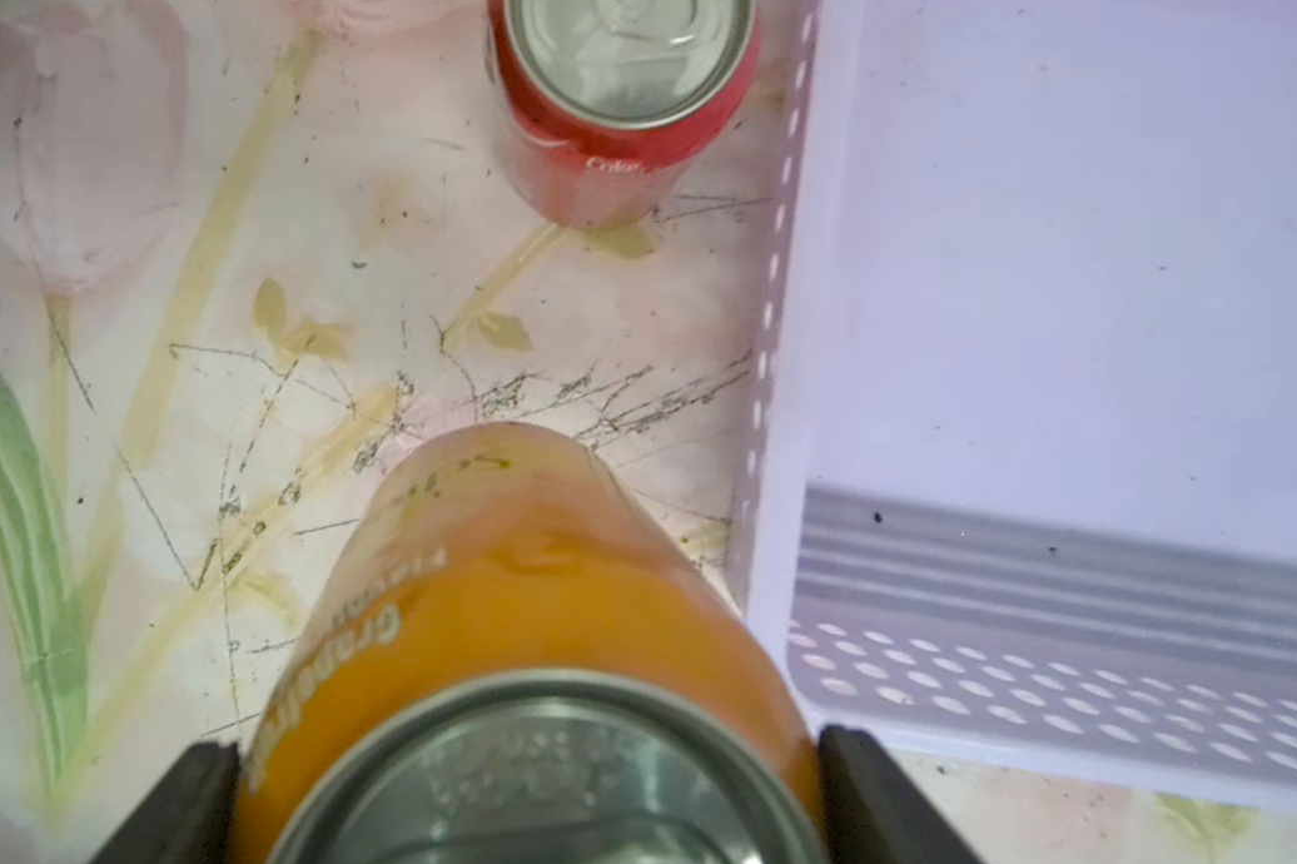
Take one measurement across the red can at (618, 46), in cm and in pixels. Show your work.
Actual span ≈ 5.8 cm
Edge pixels: (490, 53), (756, 40)
Span in the image = √((756 − 490)² + (53 − 40)²) = 266 px
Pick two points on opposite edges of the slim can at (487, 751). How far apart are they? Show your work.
Actual span ≈ 5.5 cm
Edge pixels: (249, 751), (814, 751)
Span in the image = 814 − 249 = 565 px
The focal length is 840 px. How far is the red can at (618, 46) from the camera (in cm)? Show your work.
Distance from the camera = focal length × actual span ÷ span in the image = 840 × 5.8 ÷ 266 = 18.3 cm
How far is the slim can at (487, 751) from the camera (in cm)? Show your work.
Distance from the camera = focal length × actual span ÷ span in the image = 840 × 5.5 ÷ 565 = 8.2 cm
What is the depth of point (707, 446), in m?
0.291
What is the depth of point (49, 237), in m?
0.296
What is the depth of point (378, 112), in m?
0.298
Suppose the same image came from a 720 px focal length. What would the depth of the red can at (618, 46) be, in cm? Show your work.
Distance from the camera = focal length × actual span ÷ span in the image = 720 × 5.8 ÷ 266 = 15.7 cm
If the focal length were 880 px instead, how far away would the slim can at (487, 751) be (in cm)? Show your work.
Distance from the camera = focal length × actual span ÷ span in the image = 880 × 5.5 ÷ 565 = 8.6 cm
